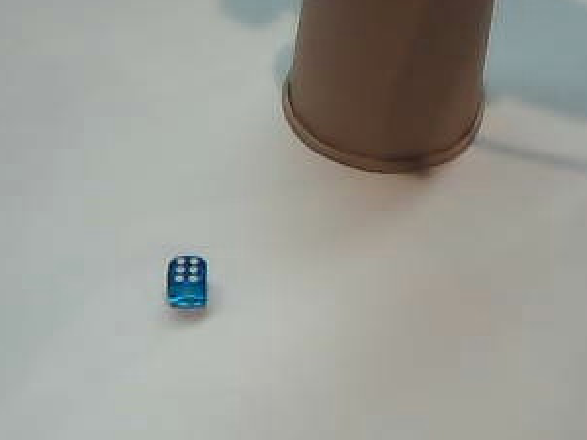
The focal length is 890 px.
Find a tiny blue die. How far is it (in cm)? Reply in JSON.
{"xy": [186, 268], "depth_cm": 26.3}
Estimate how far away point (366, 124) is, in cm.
29.3
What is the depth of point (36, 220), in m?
0.287
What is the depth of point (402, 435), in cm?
24.6
